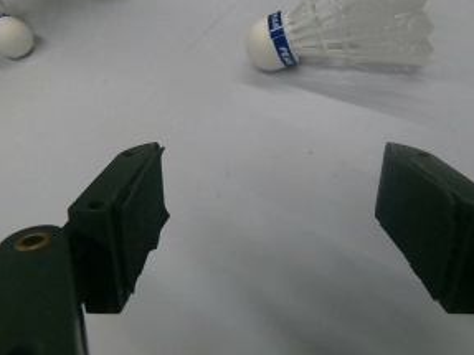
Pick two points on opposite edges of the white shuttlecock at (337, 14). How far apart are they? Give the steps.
True size ≈ 6.6 cm
Endpoints: (267, 16), (422, 12)
Apparent size = sqrt((422 - 267)^2 + (16 - 12)^2) = 155 px
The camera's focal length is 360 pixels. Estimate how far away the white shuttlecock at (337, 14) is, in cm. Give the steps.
Distance from the camera = focal length * true size / apparent size = 360 * 6.6 / 155 = 15.3 cm
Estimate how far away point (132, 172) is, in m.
0.08
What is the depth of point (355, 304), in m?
0.11
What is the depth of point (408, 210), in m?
0.08
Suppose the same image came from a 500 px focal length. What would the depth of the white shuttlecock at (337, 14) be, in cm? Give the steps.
Distance from the camera = focal length * true size / apparent size = 500 * 6.6 / 155 = 21.3 cm
